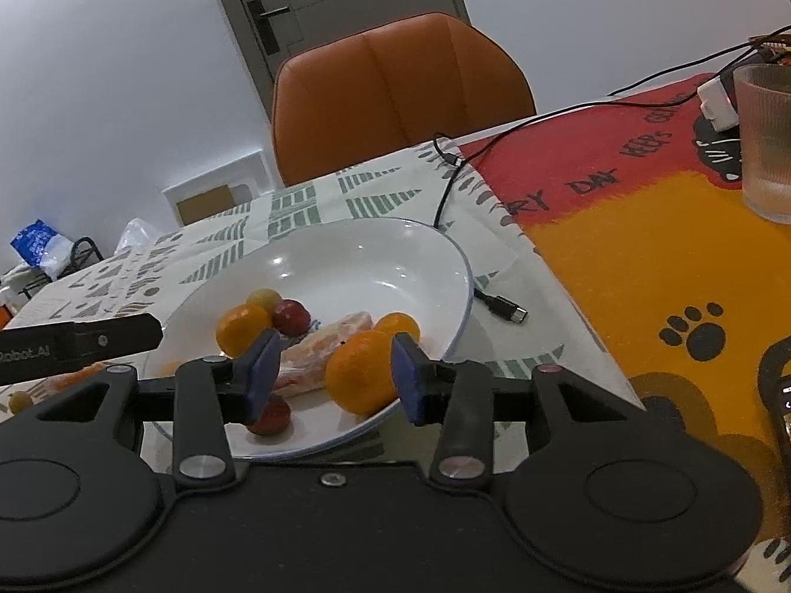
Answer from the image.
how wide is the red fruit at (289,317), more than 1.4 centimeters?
Yes.
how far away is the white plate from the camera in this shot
29.5 centimeters.
